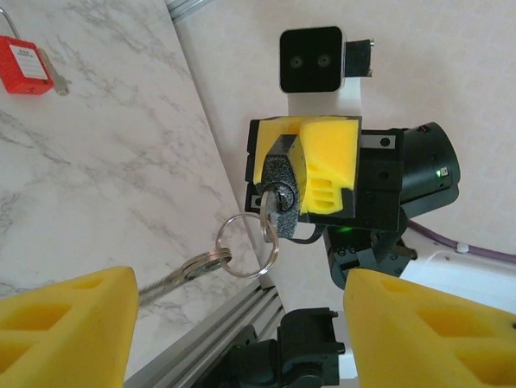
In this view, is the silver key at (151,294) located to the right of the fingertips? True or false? false
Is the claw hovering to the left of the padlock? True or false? false
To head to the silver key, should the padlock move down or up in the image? down
